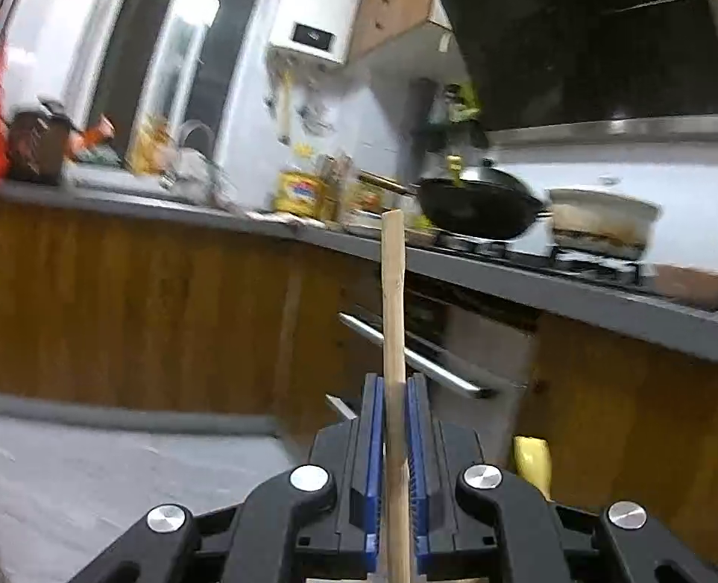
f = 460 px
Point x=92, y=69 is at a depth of 5.4 ft.
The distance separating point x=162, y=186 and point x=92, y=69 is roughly 2.4 ft.
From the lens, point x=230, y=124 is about 6.3 ft away.
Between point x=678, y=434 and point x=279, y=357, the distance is 4.4 ft.
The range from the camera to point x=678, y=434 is 1.3 ft.
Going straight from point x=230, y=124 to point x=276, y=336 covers 3.3 ft.
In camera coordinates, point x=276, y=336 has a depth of 5.1 ft.
